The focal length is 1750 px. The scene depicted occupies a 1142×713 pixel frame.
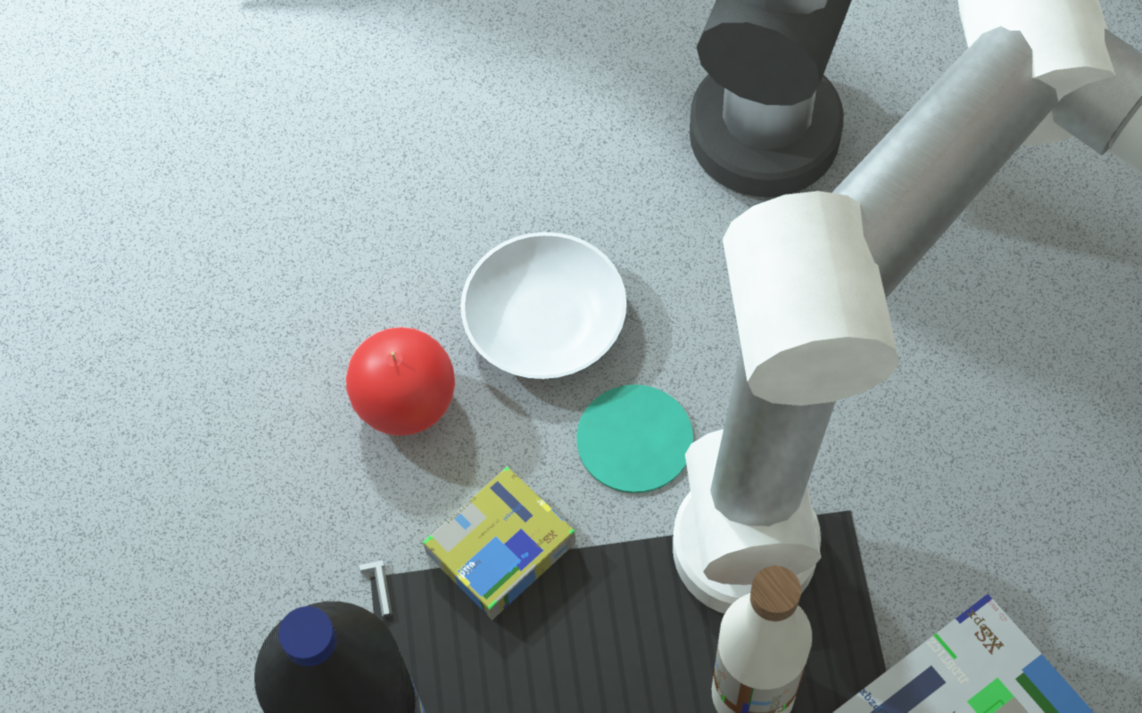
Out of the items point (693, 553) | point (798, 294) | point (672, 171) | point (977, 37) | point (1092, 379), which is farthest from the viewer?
point (672, 171)

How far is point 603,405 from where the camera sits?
4.485ft

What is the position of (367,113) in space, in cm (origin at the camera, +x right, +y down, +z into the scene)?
(-17.5, -20.9, 150.1)

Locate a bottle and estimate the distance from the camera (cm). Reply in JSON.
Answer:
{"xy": [762, 647], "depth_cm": 110.6}

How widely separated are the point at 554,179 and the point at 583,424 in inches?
9.00

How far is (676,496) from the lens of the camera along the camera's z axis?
133.6cm

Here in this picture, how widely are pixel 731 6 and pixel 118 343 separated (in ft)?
1.83

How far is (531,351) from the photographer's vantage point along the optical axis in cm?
139.0

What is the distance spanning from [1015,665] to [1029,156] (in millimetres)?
447

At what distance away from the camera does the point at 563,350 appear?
4.559ft

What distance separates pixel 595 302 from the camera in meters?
1.40

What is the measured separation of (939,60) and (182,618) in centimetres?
78.4

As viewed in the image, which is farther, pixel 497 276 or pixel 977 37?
pixel 497 276

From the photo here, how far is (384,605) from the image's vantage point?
1297 mm

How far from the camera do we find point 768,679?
112.8 centimetres

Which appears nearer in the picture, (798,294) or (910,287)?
(798,294)

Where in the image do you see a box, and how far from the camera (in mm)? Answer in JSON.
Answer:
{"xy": [500, 543], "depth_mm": 1294}

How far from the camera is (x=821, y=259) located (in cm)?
92.4

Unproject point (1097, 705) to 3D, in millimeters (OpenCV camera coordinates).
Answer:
(378, 251, 1254)
